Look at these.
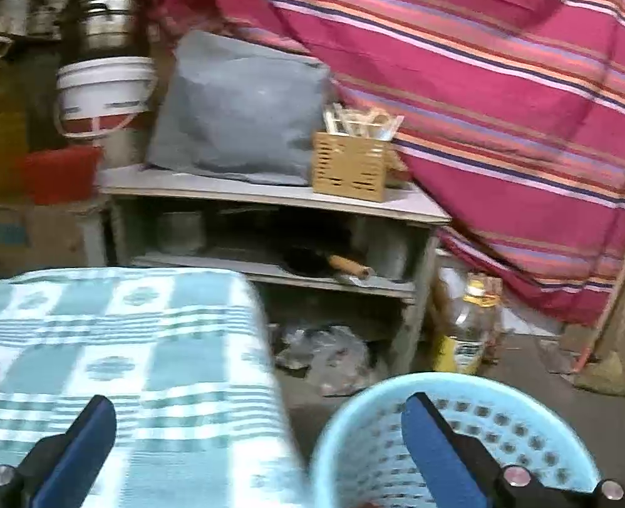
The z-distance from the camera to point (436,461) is 8.7 centimetres.
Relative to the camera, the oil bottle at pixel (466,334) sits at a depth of 104.7 centimetres.
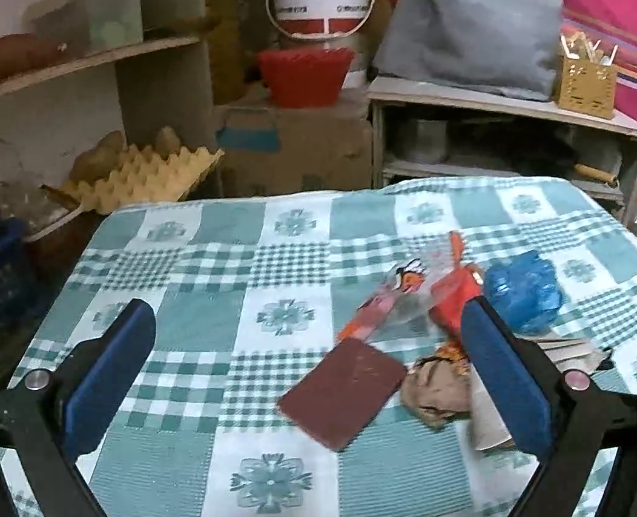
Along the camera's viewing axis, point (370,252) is 39.6 centimetres out.
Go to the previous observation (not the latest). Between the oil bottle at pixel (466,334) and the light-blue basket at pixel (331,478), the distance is 93.7 centimetres.
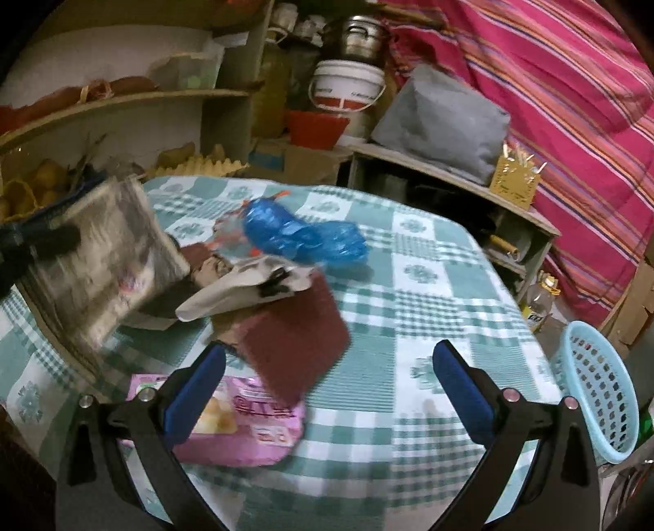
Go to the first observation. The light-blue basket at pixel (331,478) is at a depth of 22.2 centimetres.
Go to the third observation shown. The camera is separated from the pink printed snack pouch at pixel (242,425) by 11.4 centimetres.
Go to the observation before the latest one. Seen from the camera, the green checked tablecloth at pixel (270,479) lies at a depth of 20.3 centimetres.
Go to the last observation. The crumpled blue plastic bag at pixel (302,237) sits 18.7 centimetres from the camera.
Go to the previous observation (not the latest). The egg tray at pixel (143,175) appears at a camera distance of 68.5 centimetres.
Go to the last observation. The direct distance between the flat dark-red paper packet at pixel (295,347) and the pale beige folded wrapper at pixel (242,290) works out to 5.1 centimetres.
